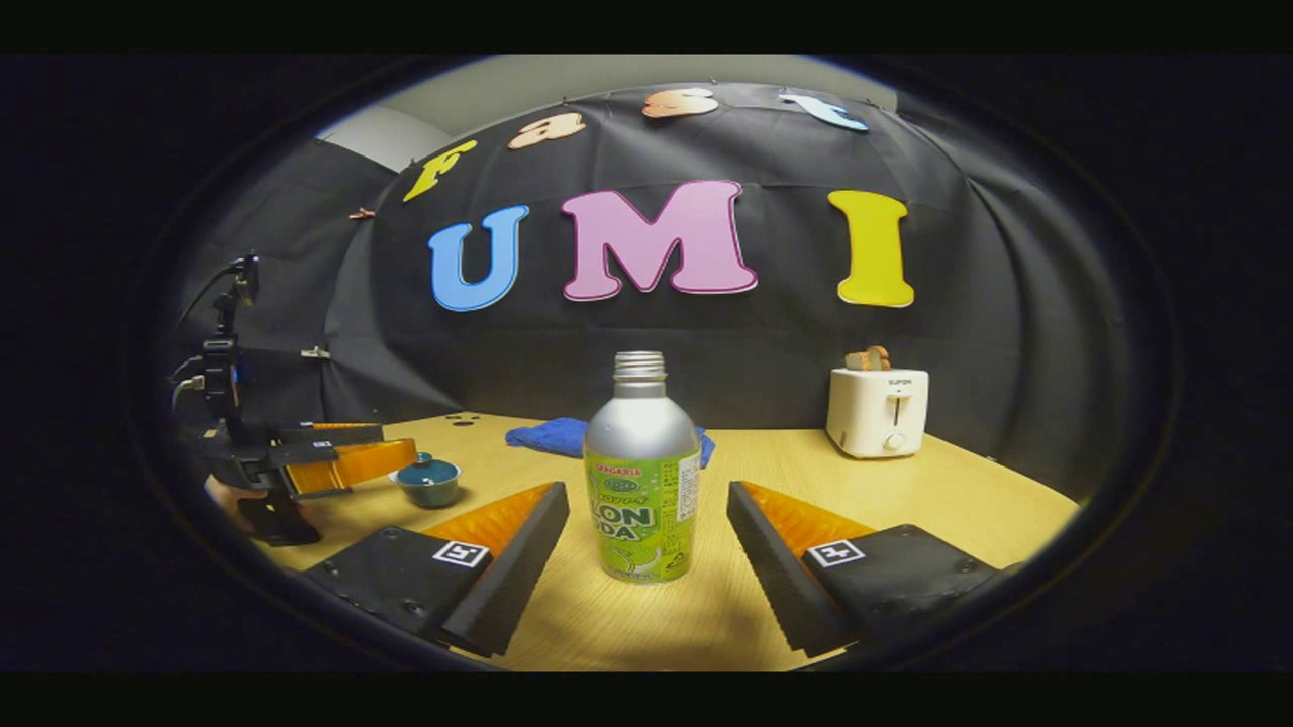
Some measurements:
hey, quick one: if someone slid the bottle over to the blue towel at [554, 437], would it be getting closer to the camera or farther from it?
Answer: farther
In terms of width, is the bottle larger than 10cm? Answer yes or no.
Answer: no
